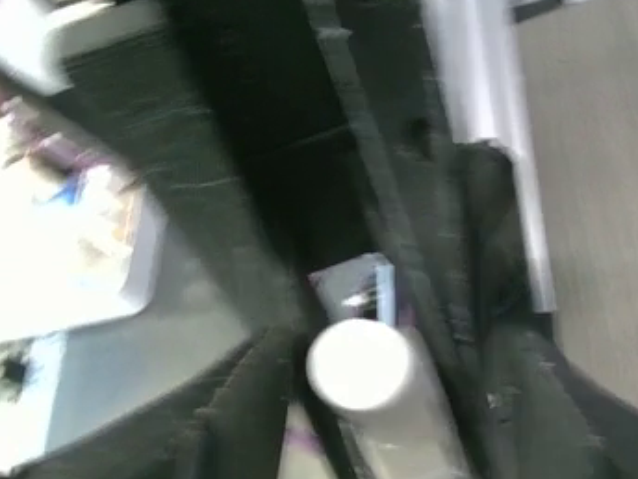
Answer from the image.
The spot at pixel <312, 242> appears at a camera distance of 0.201 metres.
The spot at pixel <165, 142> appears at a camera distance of 0.146 metres.
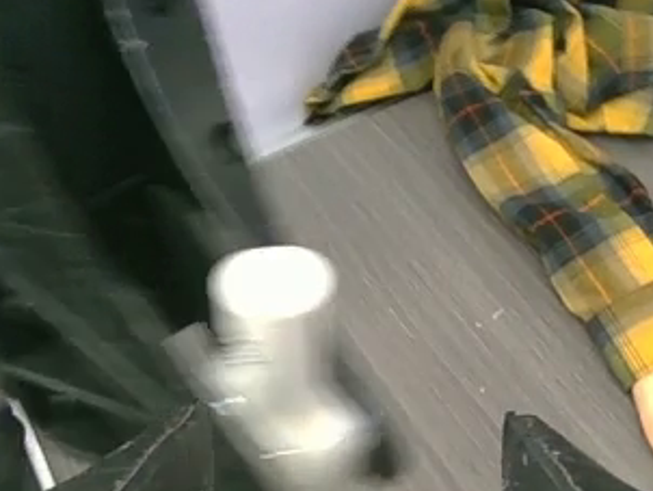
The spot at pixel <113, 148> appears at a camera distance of 0.191 metres.
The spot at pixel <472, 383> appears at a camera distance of 0.585 metres.
